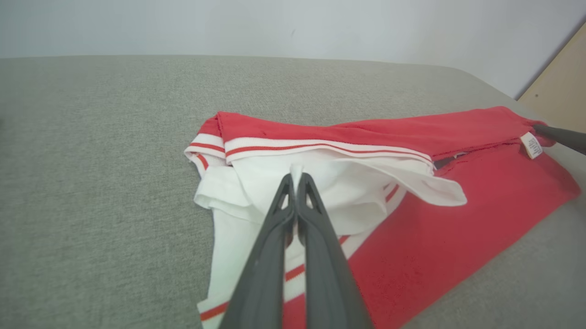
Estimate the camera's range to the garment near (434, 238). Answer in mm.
170

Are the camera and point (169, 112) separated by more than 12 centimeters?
yes

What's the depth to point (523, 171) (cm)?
25.1

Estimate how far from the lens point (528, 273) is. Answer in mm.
175

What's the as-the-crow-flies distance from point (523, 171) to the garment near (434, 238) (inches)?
7.5

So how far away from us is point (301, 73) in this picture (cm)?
32.8

